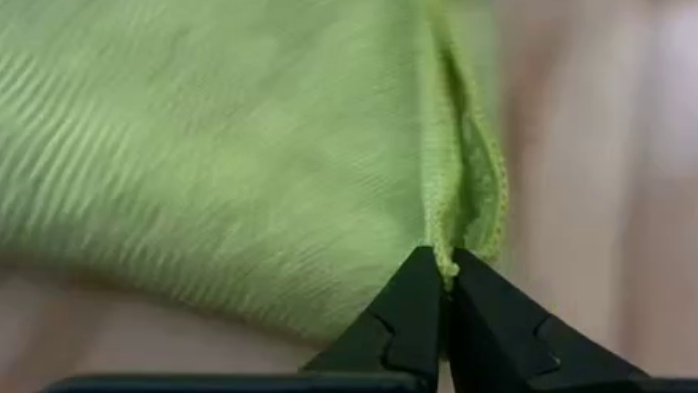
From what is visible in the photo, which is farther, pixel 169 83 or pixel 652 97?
pixel 652 97

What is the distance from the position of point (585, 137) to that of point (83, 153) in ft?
0.473

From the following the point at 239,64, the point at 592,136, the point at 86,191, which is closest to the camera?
the point at 86,191

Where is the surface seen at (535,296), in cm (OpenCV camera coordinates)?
(5.0, 2.7, 13.5)

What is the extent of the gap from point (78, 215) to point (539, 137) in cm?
12.5

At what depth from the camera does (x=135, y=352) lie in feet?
0.321

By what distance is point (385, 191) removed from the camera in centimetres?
11.5

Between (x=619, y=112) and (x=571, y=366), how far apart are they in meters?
0.148

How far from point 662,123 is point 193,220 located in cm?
17.5

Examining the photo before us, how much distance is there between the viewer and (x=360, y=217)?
110mm

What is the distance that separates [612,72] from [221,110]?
0.148 meters

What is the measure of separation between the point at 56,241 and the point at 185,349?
0.030m

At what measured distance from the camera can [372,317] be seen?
0.073 meters

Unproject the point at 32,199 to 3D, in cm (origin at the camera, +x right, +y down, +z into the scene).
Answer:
(-5.4, 0.0, 9.4)

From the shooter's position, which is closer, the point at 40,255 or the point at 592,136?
the point at 40,255

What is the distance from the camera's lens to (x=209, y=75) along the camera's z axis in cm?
11.3

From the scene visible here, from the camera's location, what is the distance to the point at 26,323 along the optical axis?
9.4 cm

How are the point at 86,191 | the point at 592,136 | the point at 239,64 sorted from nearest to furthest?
the point at 86,191 < the point at 239,64 < the point at 592,136

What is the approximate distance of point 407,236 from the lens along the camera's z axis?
111mm

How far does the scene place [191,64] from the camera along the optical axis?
11.3cm

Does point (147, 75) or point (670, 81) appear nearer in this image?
point (147, 75)

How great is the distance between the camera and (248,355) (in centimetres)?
10.4

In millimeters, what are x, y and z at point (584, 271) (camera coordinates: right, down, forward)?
(69, 22, 145)
